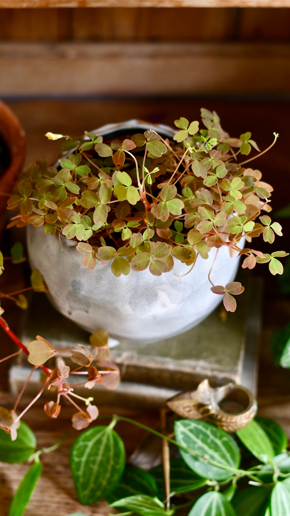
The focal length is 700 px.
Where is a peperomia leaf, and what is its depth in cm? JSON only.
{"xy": [97, 463], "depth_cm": 47.9}
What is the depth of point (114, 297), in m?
0.42
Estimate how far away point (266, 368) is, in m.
0.57
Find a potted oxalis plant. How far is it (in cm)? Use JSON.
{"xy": [146, 224], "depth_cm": 42.0}
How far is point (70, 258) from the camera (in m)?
0.42
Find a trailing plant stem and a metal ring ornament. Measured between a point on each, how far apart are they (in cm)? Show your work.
Trailing plant stem: pixel (184, 447), depth ≈ 46.2 cm
Metal ring ornament: pixel (216, 405), depth ≈ 46.9 cm
Gap across the image ≈ 3.5 cm
Depth gap = 46.9 − 46.2 = 0.7 cm
Distance = √(gap across the image² + depth gap²) = √(3.5² + 0.7²) = 3.6 cm
